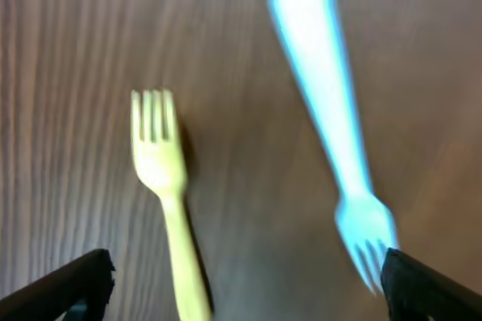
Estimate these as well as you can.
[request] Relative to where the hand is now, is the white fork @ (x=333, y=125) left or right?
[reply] Right.
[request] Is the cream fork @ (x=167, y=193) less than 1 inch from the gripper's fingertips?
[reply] Nope.
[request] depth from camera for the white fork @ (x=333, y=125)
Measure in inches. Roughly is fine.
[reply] 5 inches.
